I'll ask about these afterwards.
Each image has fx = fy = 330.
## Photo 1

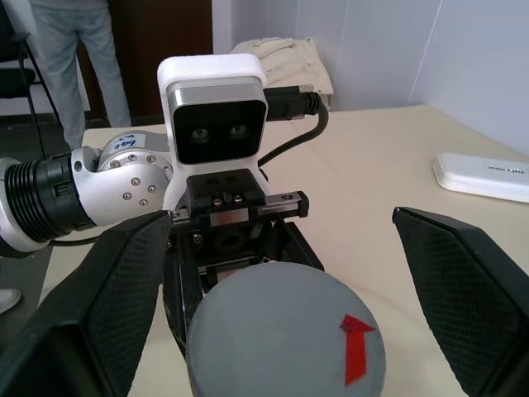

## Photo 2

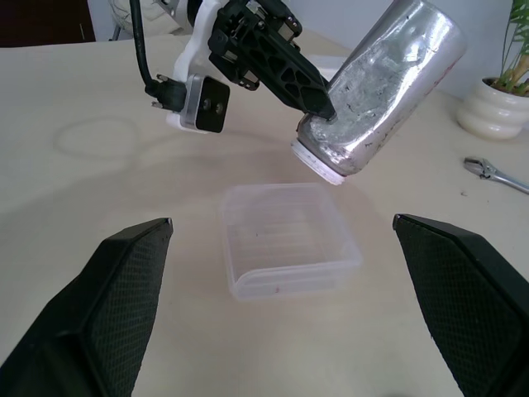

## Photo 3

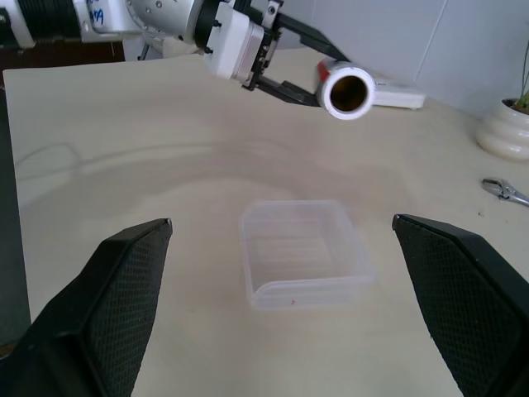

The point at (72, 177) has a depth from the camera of 41.6 cm.
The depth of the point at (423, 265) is 8.6 cm.
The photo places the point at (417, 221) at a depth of 9.1 cm.
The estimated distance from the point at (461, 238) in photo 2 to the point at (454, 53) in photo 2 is 18.4 cm.
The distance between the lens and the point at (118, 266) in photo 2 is 6.8 cm.
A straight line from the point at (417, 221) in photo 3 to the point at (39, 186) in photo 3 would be 44.3 cm long.
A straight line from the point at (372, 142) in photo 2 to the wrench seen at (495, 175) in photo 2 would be 34.7 cm long.
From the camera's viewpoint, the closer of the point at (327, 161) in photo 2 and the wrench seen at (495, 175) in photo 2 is the point at (327, 161) in photo 2.
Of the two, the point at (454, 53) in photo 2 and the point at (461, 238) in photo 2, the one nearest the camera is the point at (461, 238) in photo 2.
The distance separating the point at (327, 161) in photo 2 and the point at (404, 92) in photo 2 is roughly 6.7 cm.
